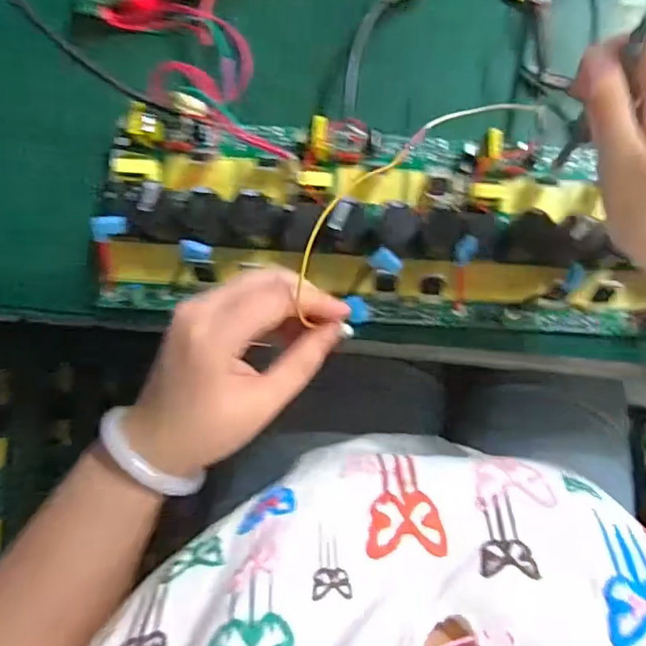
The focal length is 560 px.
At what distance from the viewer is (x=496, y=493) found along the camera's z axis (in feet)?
0.976

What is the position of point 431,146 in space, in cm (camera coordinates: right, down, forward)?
(8.3, -13.3, 39.8)

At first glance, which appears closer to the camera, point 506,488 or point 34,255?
point 506,488

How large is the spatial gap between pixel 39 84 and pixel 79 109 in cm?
4.3

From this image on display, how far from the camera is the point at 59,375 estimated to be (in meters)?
0.667

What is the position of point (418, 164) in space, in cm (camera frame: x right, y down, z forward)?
(7.3, -11.9, 39.9)

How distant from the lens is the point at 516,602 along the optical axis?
25.3 cm

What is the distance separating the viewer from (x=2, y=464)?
2.078 feet

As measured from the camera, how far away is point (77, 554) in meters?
0.328

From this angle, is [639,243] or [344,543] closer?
[639,243]

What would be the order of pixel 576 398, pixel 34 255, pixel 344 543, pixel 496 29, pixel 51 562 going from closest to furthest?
pixel 344 543
pixel 51 562
pixel 496 29
pixel 576 398
pixel 34 255

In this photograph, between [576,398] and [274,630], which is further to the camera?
[576,398]

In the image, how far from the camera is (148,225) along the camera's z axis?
368mm

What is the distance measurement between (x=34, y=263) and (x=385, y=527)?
511 millimetres

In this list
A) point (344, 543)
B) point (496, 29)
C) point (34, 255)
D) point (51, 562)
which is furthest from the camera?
point (34, 255)

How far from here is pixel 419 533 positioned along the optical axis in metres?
0.286

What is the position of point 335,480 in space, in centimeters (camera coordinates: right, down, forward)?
(1.0, 8.2, 31.5)

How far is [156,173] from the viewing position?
40.3 centimetres

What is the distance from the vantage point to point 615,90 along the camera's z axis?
0.235 metres

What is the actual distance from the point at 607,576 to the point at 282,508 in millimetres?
160

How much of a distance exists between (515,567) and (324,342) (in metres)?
0.148

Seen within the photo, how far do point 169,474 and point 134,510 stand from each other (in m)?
0.038

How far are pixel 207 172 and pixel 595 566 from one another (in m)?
0.340
